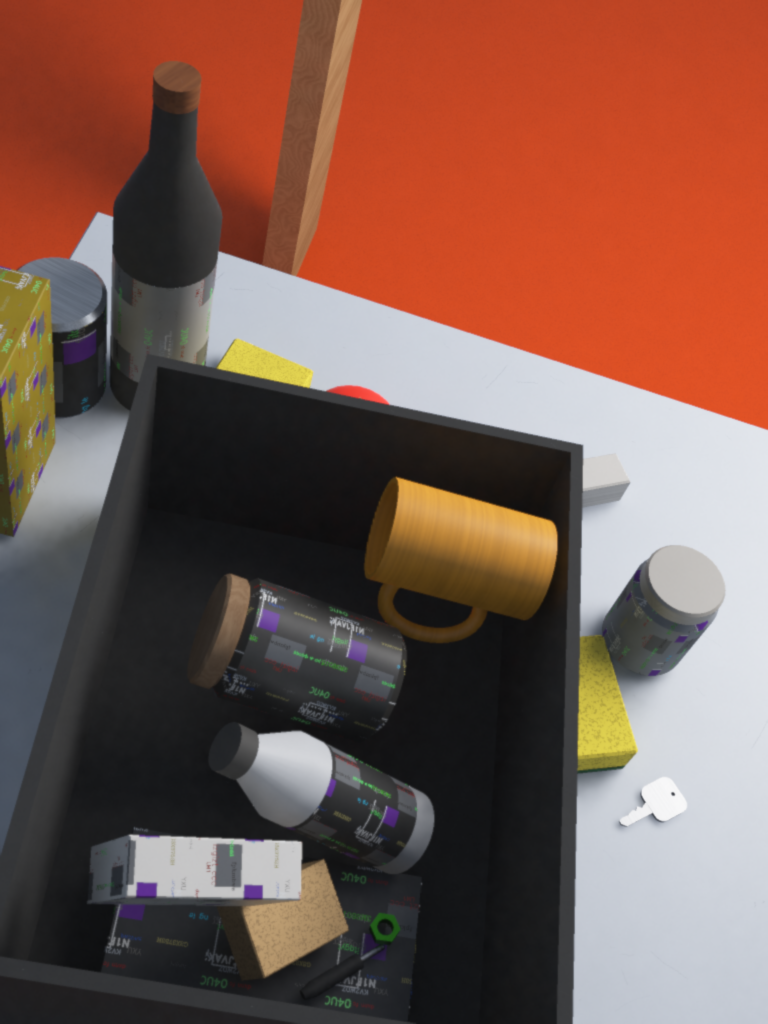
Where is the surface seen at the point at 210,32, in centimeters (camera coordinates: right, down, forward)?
(-38.9, -107.4, 282.6)

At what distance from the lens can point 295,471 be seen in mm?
907

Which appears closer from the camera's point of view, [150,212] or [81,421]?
[150,212]

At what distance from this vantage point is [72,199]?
245.4 cm

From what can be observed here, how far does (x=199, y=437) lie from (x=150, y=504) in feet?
0.327

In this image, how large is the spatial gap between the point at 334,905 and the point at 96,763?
0.199 metres

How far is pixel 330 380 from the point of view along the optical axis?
107.5 cm

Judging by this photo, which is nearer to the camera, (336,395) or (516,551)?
(516,551)

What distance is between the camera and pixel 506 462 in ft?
2.862

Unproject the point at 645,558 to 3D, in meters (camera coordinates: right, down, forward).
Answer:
(0.214, 0.038, 1.032)

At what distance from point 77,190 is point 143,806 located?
6.185 ft

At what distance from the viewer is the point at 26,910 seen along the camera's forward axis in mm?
713

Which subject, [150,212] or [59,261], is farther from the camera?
[59,261]

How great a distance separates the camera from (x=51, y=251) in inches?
93.24

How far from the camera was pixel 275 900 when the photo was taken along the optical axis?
2.143 ft

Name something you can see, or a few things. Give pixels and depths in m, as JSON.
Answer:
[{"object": "bottle", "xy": [327, 795], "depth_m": 0.736}]

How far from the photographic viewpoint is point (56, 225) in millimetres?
2408

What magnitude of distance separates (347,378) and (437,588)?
1.096ft
